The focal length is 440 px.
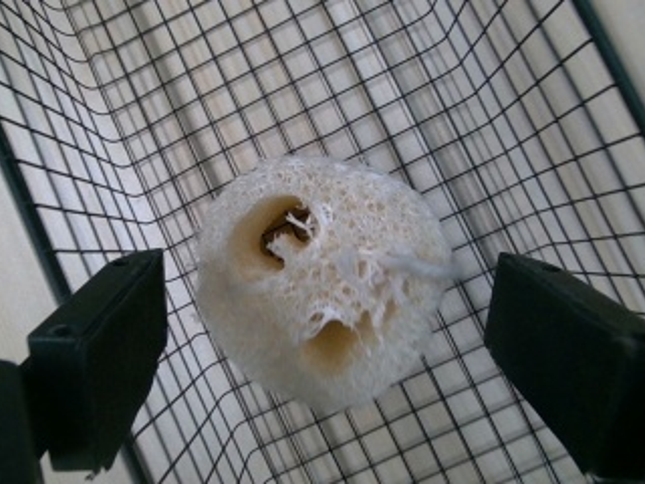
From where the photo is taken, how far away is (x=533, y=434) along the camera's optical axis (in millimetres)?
182

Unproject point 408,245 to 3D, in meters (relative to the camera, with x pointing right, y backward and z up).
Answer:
(0.018, -0.097, -0.001)

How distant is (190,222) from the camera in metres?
0.184

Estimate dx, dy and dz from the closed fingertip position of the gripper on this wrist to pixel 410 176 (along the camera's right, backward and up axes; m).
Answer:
(0.037, -0.072, 0.033)

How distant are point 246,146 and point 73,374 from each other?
0.456 feet

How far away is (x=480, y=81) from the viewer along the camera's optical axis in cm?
18.5

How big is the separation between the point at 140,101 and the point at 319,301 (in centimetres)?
13.7

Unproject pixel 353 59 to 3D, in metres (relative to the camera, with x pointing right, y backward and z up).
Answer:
(0.013, -0.186, 0.077)

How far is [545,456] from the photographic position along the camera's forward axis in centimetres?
18.2

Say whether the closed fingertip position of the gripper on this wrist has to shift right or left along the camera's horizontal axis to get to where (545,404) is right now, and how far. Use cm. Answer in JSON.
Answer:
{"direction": "right", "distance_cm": 4.2}

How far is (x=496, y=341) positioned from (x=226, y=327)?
62mm

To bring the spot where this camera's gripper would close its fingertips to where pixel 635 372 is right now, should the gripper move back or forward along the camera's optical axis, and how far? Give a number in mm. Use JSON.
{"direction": "back", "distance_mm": 48}

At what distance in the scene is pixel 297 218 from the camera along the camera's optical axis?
10.7 centimetres

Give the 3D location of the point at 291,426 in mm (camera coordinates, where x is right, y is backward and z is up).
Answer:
(-13, -182, -77)

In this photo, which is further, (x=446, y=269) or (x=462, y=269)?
(x=462, y=269)

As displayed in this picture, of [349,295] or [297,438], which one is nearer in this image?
[349,295]

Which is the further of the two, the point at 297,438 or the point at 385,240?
the point at 297,438

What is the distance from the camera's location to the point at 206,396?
182 millimetres

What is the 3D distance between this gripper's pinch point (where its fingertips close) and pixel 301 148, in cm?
8.6

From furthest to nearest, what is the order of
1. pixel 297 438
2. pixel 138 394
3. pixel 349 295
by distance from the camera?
pixel 297 438
pixel 349 295
pixel 138 394

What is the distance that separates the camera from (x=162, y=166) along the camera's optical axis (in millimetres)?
185

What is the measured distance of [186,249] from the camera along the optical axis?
18.4 centimetres

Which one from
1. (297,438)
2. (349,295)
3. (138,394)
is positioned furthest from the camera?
(297,438)

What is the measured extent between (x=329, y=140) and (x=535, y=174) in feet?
0.265

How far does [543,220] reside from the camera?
0.183 metres

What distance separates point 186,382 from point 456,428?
0.113m

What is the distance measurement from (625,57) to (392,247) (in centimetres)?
15.6
